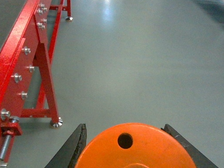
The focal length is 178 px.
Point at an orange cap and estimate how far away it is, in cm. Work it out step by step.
Location: (136, 162)
Edge pixels: (78, 158), (191, 158)
Span in pixels = 191 - 78 = 113 px
Physical span ≈ 4.2 cm
Distance from the camera = focal length × physical span / span in pixels = 178 × 4.2 / 113 = 6.6 cm
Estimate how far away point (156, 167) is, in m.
0.062
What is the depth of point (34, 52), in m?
0.506
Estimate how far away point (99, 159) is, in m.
0.063
